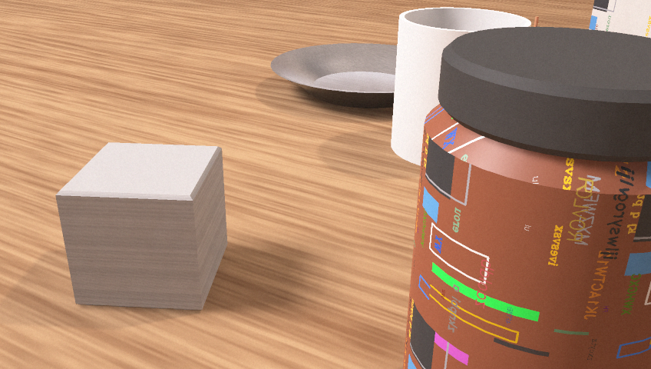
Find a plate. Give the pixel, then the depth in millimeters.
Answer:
(343, 73), 553 millimeters

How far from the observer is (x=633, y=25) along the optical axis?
1.315 ft

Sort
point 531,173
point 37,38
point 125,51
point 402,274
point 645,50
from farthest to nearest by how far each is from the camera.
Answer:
point 37,38 → point 125,51 → point 402,274 → point 645,50 → point 531,173

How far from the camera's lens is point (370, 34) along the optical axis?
719mm

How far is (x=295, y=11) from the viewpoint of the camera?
0.844 meters

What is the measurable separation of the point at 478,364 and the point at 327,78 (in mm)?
408

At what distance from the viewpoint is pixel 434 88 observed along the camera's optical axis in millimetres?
358

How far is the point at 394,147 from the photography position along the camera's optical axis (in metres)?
0.399

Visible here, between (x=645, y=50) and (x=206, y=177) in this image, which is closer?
(x=645, y=50)

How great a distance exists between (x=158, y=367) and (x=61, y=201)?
70 millimetres

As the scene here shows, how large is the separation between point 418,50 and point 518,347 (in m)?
0.241

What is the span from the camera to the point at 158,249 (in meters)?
0.235

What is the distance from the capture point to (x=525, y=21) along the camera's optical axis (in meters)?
0.368

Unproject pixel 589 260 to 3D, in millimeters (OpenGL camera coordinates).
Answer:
(55, -16, -131)

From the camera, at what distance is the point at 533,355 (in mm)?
144

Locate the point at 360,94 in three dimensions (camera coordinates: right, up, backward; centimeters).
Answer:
(2.5, 6.4, -44.9)

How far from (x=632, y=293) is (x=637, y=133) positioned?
36mm

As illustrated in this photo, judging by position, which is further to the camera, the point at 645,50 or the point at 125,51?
the point at 125,51
